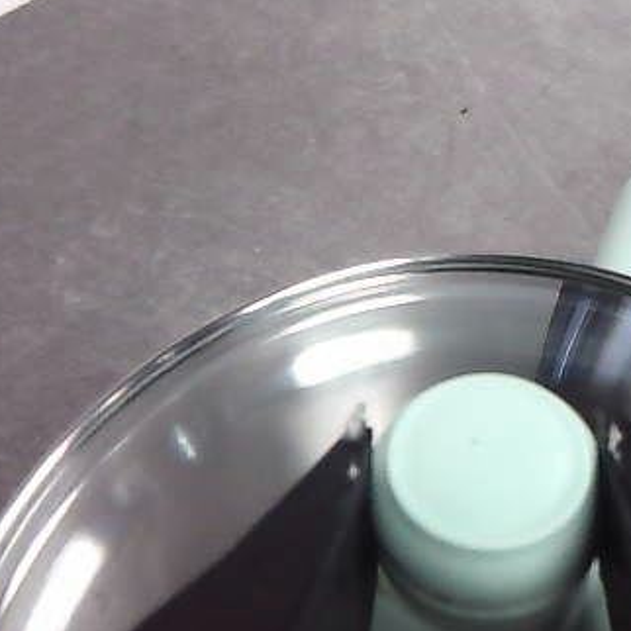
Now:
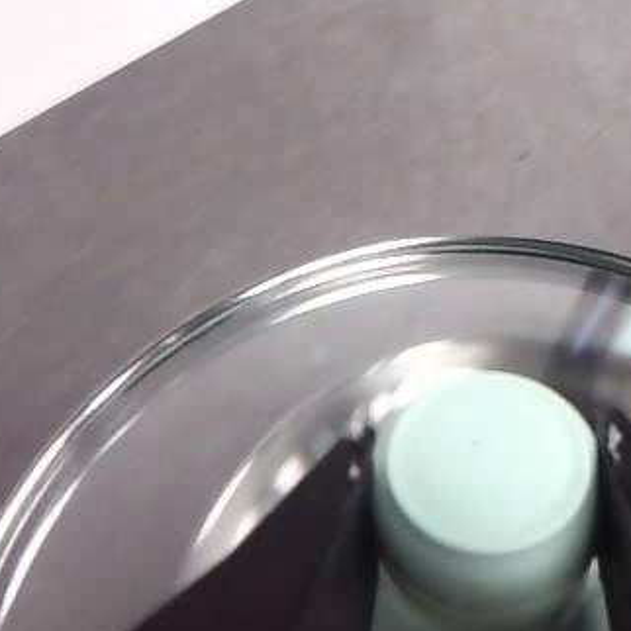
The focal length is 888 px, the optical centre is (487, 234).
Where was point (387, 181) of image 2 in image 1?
[308, 138]
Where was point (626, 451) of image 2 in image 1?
on the gripper
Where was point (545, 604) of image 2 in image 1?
moved
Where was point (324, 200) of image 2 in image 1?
[235, 159]
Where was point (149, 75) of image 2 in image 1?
[34, 23]
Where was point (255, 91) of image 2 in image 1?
[157, 40]
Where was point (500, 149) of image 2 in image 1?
[438, 103]
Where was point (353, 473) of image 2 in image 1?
on the gripper
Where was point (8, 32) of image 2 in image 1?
out of view
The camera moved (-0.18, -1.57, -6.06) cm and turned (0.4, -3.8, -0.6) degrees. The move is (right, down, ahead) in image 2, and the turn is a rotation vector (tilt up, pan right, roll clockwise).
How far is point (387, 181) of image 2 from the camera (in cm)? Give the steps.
In image 1: (308, 138)
Lens distortion: small
Corrected for the turn = (308, 138) rotated by (-0.4, 3.8, 0.6) degrees = (370, 144)
Disparity in y = 144 - 181 = -37 px
Pixels from centre = 144 - 234 = -90 px
Depth = (focal length * move down - pixels from centre * move ahead) / disparity = (888 * (-1.57) - (-90) * (-6.06)) / (-37) = (-1394.16 - 545.4) / (-37) = -1939.56 / (-37) = 52.4 cm
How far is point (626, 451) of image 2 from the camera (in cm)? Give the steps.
In image 1: it moves with the camera, so can't triangulate
Depth by eye: about 10.6 cm
